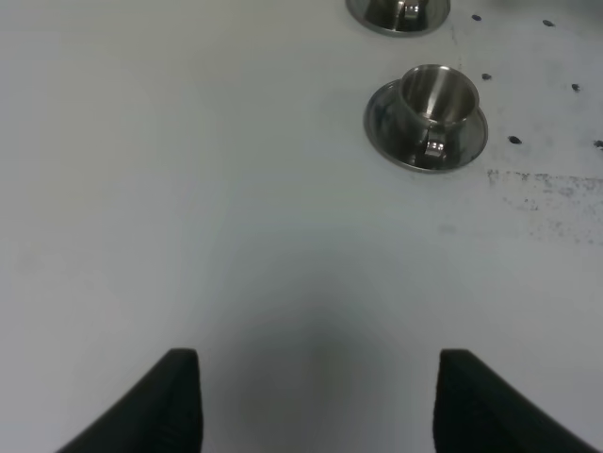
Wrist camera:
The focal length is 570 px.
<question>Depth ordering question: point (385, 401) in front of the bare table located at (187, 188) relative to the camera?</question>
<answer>yes</answer>
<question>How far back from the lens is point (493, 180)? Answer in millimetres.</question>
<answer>~466mm</answer>
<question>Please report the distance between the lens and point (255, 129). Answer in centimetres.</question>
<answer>~47.7cm</answer>
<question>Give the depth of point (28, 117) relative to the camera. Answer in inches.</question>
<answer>~18.2in</answer>
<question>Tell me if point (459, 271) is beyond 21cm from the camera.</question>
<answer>yes</answer>
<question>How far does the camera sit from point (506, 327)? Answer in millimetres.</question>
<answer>~390mm</answer>
